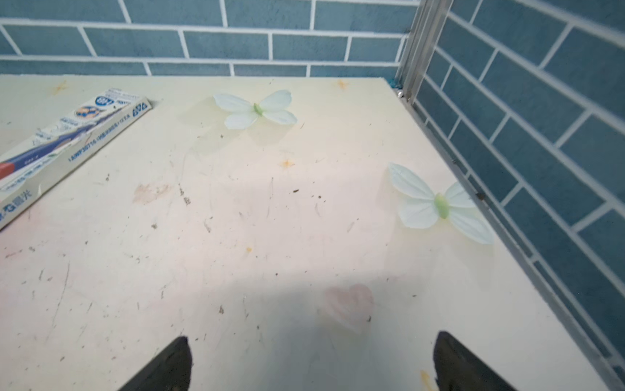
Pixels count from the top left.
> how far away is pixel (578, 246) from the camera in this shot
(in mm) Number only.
234
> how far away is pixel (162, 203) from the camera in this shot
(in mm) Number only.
213
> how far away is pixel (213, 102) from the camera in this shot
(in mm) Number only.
326
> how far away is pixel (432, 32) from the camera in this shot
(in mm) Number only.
385
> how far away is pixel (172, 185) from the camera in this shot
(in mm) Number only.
228
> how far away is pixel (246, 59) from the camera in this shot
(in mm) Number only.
386
